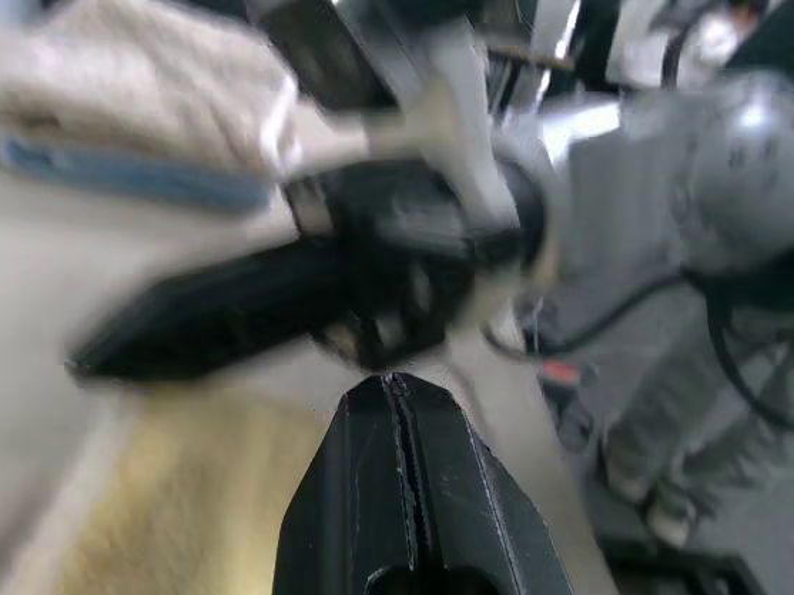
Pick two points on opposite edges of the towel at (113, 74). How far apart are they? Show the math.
True size ≈ 15.9 cm
Endpoints: (13, 58), (293, 103)
Size in pixels = √((293 − 13)² + (103 − 58)²) = 284 px
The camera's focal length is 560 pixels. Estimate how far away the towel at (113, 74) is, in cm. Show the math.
Depth = focal length × true size / size in pixels = 560 × 15.9 / 284 = 31.4 cm
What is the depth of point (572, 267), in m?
0.189
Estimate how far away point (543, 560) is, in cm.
6.2
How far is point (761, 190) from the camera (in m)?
0.196
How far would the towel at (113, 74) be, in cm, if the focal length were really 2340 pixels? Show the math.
Depth = focal length × true size / size in pixels = 2340 × 15.9 / 284 = 131.0 cm
